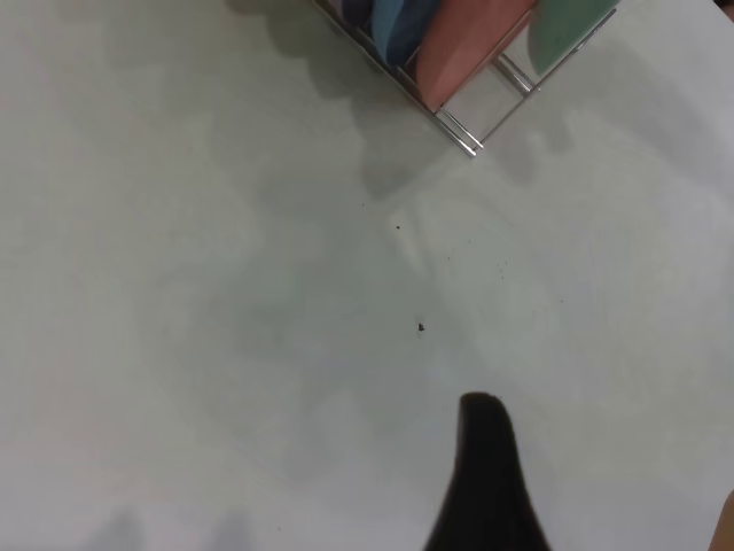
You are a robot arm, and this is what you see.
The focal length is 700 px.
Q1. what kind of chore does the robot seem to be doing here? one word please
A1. dishes

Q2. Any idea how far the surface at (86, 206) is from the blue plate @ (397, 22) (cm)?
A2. 19.0 centimetres

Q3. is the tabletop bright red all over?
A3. no, the surface is a pale grayish white.

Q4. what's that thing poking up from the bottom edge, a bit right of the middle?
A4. it's a dark, blurry finger that's probably part of the gripper.

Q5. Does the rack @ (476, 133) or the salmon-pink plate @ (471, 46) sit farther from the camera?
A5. the rack

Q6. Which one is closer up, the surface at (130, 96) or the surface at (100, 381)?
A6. the surface at (100, 381)

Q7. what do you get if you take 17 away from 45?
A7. 28

